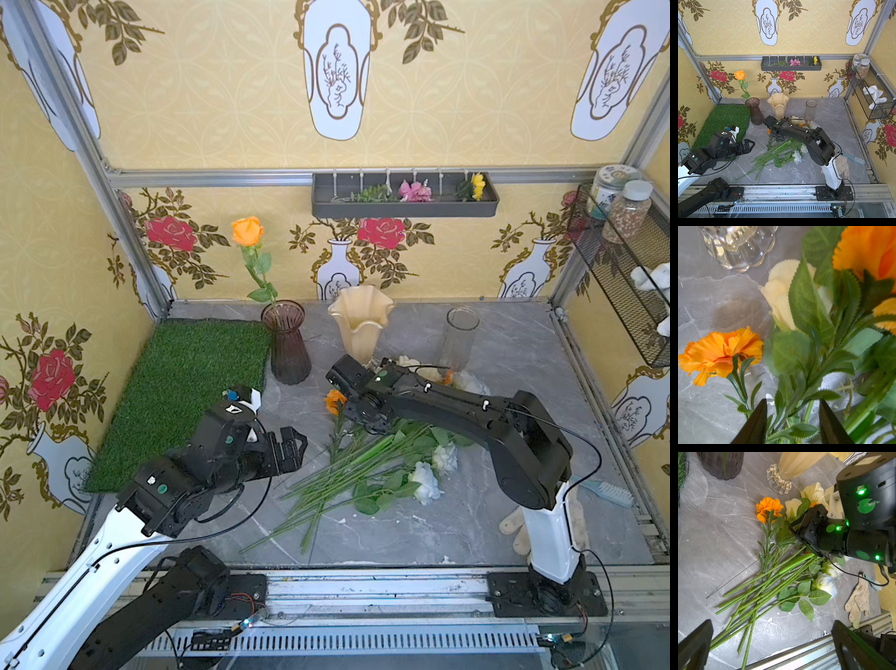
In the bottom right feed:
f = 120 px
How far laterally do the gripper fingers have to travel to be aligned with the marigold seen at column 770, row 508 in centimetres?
0.1 centimetres left, more or less.
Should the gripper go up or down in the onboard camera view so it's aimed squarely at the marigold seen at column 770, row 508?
Nudge it up.
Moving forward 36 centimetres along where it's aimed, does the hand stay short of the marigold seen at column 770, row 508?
No.
